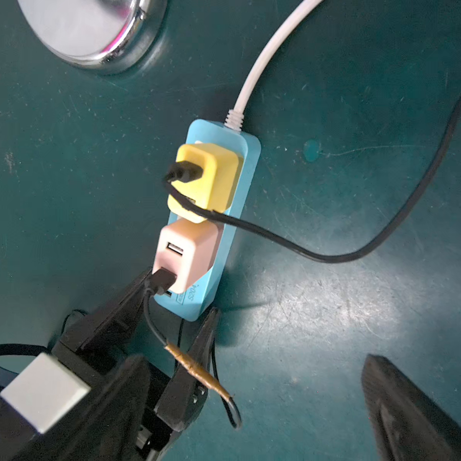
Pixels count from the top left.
Prompt: Would the yellow plug block at 209,191 take up less of the picture if it were relocated to the light-blue rectangular plastic power strip at 188,303's position? Answer in JSON.
Response: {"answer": "yes"}

Prompt: If the two were slid sideways, each keeping its distance from the camera, until they overlapped in the picture, which of the light-blue rectangular plastic power strip at 188,303 or the yellow plug block at 209,191 would be partly hidden? Answer in JSON.
Response: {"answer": "the light-blue rectangular plastic power strip"}

Prompt: Turn the image upside down: which of the light-blue rectangular plastic power strip at 188,303 or the yellow plug block at 209,191 would now appear lower? Answer in JSON.
Response: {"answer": "the yellow plug block"}

